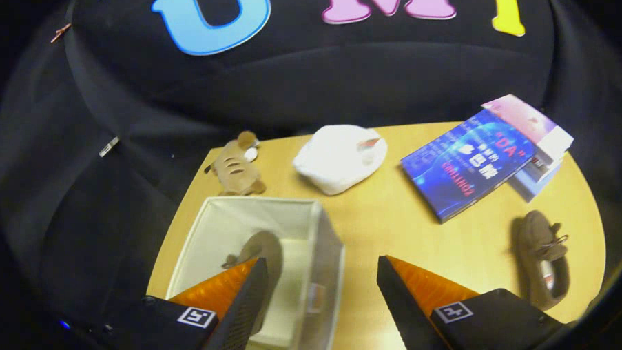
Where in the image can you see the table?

400,224

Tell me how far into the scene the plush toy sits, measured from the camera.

554 millimeters.

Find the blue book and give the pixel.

470,164

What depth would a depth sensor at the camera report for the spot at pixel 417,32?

424 millimeters.

